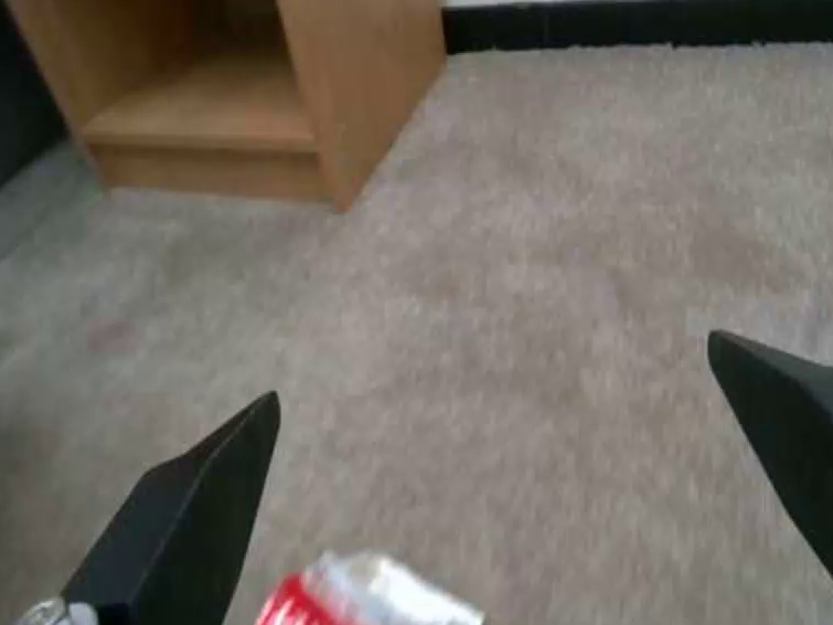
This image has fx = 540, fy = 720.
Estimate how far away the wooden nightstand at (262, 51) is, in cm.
64.6
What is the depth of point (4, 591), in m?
0.36
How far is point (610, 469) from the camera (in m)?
0.33
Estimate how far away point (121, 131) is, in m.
0.65
